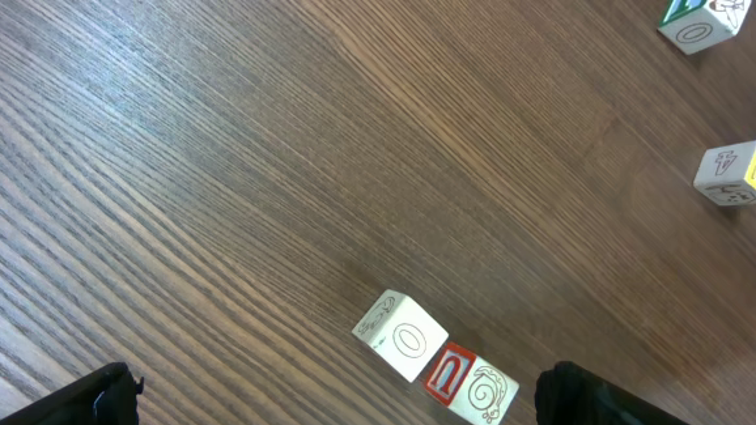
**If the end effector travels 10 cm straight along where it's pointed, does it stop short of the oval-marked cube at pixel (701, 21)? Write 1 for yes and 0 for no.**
1

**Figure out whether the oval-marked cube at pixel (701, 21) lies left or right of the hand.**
Right, I think.

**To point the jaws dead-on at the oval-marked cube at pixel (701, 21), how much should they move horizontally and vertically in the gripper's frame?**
Shift 22.2 cm right and 7.7 cm up.

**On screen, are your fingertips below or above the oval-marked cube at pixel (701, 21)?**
In the photo, the fingertips are below the oval-marked cube at pixel (701, 21).

